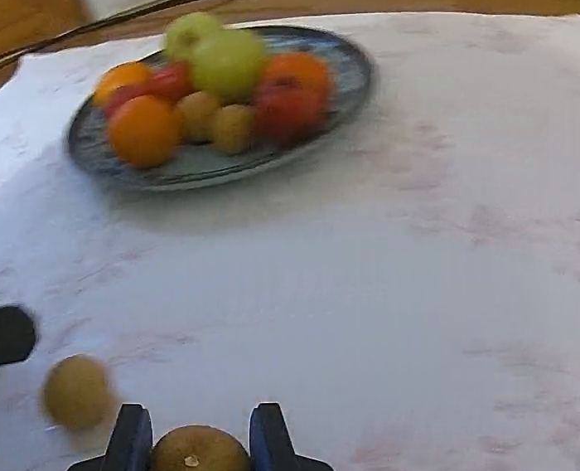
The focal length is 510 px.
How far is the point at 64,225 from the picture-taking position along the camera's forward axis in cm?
24.0

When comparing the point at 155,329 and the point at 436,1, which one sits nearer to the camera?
the point at 155,329

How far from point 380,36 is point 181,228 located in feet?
0.710

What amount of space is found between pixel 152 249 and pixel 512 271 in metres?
0.148

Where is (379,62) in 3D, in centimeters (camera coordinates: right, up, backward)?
(5.9, 10.9, -30.9)

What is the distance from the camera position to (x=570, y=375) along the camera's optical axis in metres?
0.145

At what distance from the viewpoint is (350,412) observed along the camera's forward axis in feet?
0.492

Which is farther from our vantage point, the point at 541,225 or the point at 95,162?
the point at 95,162

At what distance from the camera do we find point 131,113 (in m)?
0.236

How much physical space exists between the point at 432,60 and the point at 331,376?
226mm

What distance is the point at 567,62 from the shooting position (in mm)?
285

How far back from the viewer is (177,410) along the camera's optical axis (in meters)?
0.158

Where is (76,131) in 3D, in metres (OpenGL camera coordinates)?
(-0.121, 0.063, -0.276)

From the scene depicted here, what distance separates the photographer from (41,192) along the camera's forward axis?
26.6 cm

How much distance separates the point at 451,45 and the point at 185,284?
0.244m

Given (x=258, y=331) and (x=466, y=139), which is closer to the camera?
(x=258, y=331)

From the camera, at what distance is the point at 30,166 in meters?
0.292

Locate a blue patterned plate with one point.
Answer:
[200, 177]
